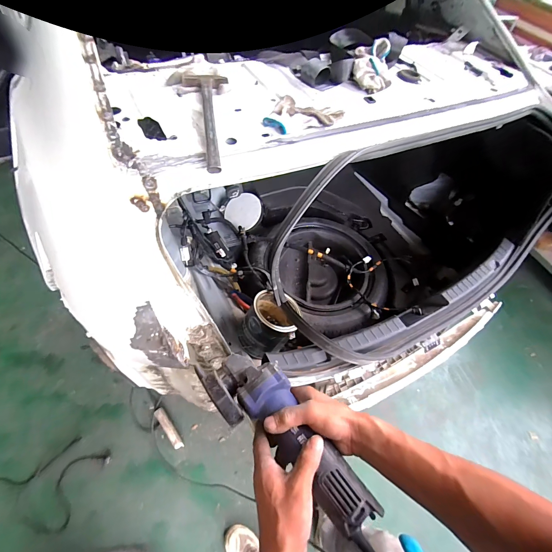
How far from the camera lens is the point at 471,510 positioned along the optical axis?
0.299 metres

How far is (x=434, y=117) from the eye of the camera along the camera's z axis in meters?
0.715

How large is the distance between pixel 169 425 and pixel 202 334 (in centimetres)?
94.8

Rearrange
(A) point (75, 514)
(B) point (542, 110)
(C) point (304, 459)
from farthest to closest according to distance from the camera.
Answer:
(A) point (75, 514)
(B) point (542, 110)
(C) point (304, 459)

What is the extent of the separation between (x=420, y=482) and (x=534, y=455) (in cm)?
146.0

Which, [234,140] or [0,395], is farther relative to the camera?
[0,395]

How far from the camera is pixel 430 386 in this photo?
1.433m

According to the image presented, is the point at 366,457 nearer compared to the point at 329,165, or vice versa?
the point at 366,457

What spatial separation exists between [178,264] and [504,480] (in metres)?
0.921

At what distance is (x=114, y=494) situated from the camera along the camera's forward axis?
3.588ft

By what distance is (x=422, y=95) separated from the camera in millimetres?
779

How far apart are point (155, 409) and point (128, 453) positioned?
178 millimetres

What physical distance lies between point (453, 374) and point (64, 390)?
1.825m

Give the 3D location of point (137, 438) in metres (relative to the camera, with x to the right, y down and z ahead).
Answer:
(-0.574, 0.669, 1.199)

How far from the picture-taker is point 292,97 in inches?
27.03

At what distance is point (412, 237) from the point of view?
4.271 ft

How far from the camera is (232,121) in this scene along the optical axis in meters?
0.603

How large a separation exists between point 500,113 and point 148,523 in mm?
1692

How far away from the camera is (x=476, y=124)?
73.4 cm

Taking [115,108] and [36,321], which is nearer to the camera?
[115,108]

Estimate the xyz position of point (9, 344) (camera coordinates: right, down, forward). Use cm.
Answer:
(-132.0, 33.9, 143.7)

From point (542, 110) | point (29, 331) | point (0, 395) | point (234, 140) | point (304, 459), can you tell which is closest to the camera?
point (304, 459)

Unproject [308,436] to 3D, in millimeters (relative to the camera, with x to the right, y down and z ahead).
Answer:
(41, 204, 370)
